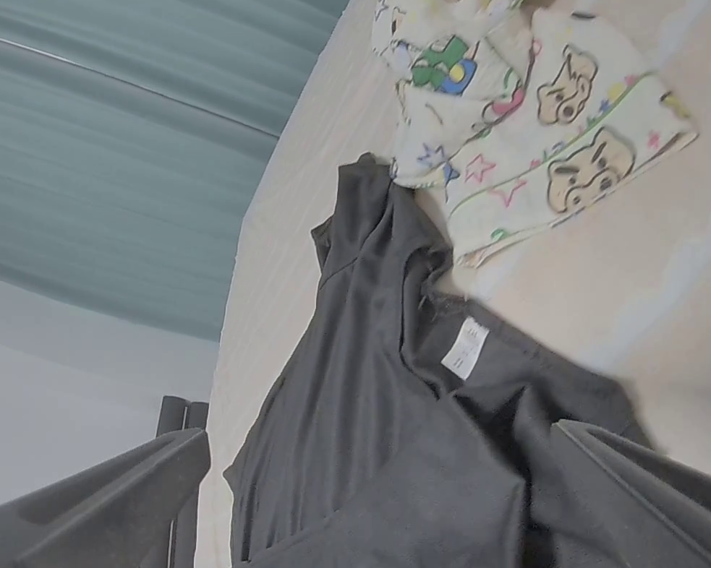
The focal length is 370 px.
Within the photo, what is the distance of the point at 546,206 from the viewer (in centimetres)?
18.0

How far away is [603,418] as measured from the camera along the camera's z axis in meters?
0.126

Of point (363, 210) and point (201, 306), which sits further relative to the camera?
point (201, 306)

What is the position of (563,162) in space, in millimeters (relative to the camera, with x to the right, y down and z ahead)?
(110, -63, 175)

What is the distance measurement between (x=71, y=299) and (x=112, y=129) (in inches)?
54.14

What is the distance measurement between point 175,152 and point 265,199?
0.865 meters

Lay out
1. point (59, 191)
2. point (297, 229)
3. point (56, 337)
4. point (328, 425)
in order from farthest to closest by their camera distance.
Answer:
point (56, 337)
point (59, 191)
point (297, 229)
point (328, 425)

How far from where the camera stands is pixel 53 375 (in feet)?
6.500

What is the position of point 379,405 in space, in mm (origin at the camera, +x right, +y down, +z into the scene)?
(17, 87, 266)

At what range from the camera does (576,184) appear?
0.544ft

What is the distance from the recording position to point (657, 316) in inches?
4.71

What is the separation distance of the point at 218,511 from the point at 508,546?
0.701 meters

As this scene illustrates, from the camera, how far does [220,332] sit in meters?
2.666

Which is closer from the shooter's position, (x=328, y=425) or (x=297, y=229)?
(x=328, y=425)

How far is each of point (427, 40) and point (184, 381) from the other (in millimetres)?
2674

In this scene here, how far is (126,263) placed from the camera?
2105 mm

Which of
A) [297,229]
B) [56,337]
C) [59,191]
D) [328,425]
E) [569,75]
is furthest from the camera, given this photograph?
[56,337]

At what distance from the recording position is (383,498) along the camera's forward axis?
22.0 cm

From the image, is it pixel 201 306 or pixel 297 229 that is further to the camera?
pixel 201 306

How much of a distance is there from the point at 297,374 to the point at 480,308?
281 mm

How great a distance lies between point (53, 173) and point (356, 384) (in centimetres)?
214.2

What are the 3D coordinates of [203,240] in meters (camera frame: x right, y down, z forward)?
(-0.873, -0.240, 2.064)

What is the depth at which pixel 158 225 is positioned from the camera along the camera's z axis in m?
1.949
